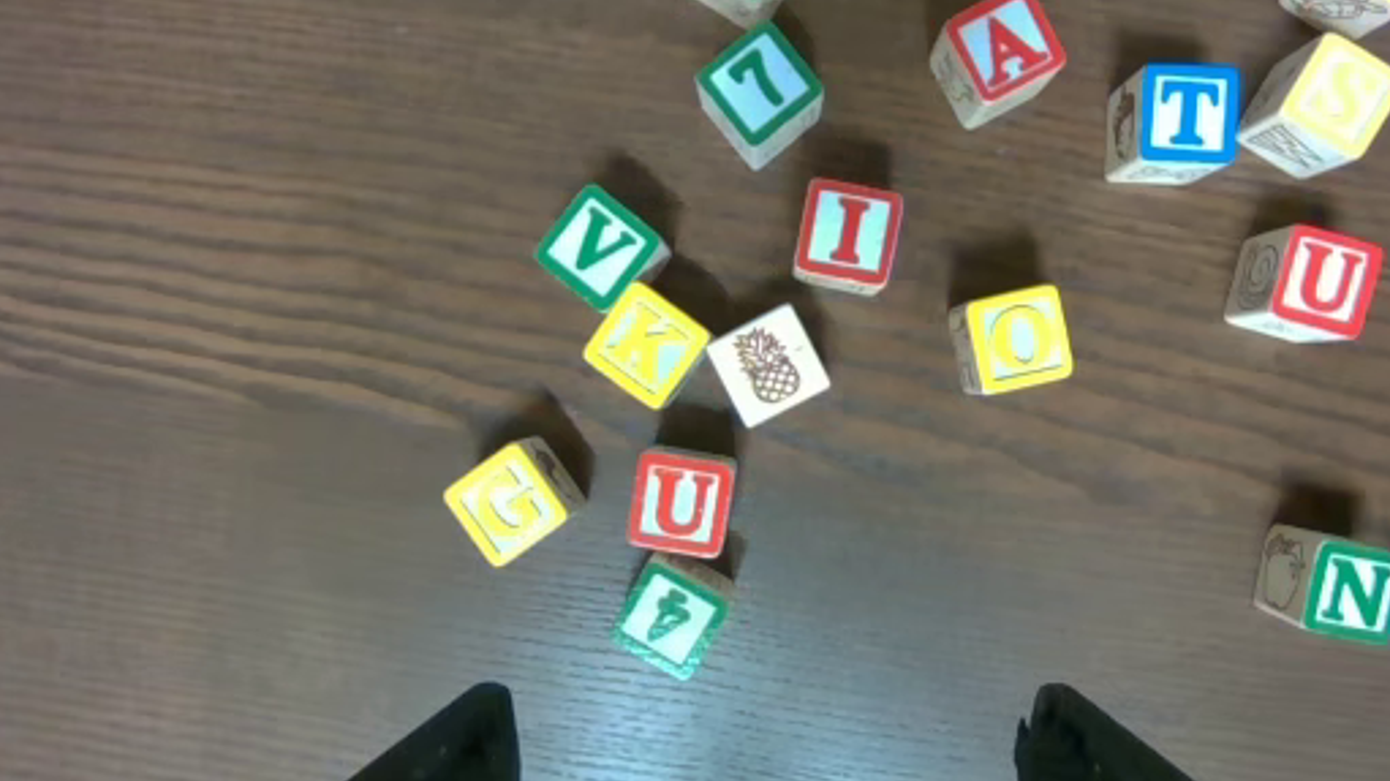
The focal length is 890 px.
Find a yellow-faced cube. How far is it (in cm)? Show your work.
Position in the image: (1007, 327)
Endpoints: (958, 354), (1066, 328)
Size in the image = √((1066 - 958)² + (354 - 328)²) = 111 px
True size ≈ 3.4 cm
Distance from the camera = focal length · true size / size in the image = 890 · 3.4 / 111 = 27.3 cm
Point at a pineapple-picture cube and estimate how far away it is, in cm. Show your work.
Position in the image: (765, 357)
Endpoints: (727, 387), (812, 344)
Size in the image = √((812 - 727)² + (387 - 344)²) = 95 px
True size ≈ 3.0 cm
Distance from the camera = focal length · true size / size in the image = 890 · 3.0 / 95 = 28.1 cm
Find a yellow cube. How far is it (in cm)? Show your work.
Position in the image: (518, 493)
Endpoints: (488, 461), (541, 536)
Size in the image = √((541 - 488)² + (536 - 461)²) = 92 px
True size ≈ 2.9 cm
Distance from the camera = focal length · true size / size in the image = 890 · 2.9 / 92 = 28.1 cm
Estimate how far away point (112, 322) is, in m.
0.31
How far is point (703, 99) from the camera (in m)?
0.29
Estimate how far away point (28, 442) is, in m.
0.31
